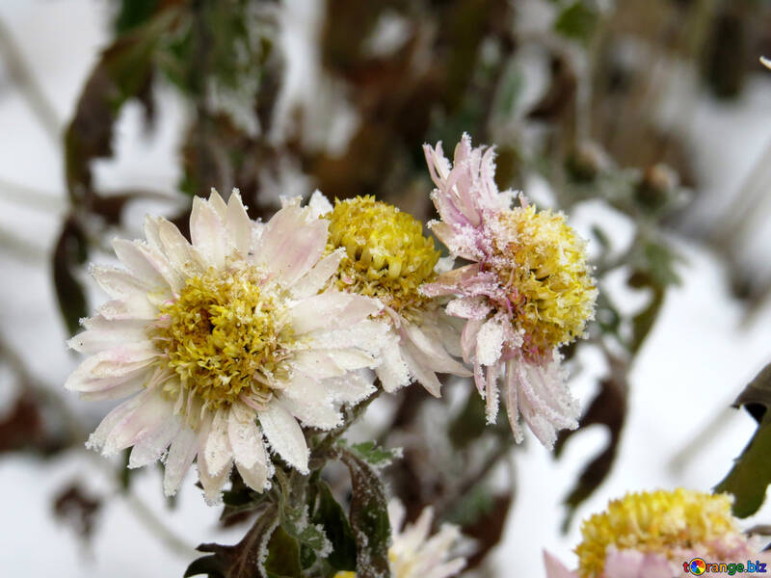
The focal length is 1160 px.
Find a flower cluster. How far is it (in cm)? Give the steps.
Position in the image: (328, 321)
Endpoints: (69, 379), (586, 267)
Size in the image = √((586 − 69)² + (379 − 267)²) = 529 px
Actual size ≈ 7.9 cm
Distance from the camera = focal length × actual size ÷ size in the image = 1160 × 7.9 ÷ 529 = 17.3 cm
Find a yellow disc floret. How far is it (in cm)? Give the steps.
Position in the image: (543, 276)
Endpoints: (523, 207), (562, 342)
Size in the image = √((562 − 523)² + (342 − 207)²) = 141 px
Actual size ≈ 2.2 cm
Distance from the camera = focal length × actual size ÷ size in the image = 1160 × 2.2 ÷ 141 = 18.1 cm
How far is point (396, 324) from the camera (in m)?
0.176
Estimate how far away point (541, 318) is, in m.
0.178
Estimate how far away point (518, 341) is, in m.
0.175
